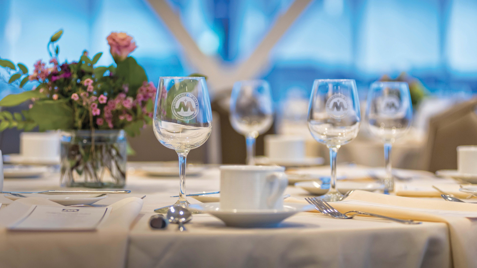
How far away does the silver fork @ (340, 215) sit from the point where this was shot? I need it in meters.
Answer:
0.941 m.
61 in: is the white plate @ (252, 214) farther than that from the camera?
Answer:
No.
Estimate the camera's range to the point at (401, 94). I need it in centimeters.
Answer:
134.9 cm.
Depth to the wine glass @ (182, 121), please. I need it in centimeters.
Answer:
100.6 cm.
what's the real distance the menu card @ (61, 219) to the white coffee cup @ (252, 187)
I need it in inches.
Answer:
9.8 in.
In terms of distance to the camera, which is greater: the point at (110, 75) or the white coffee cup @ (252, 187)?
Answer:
The point at (110, 75).
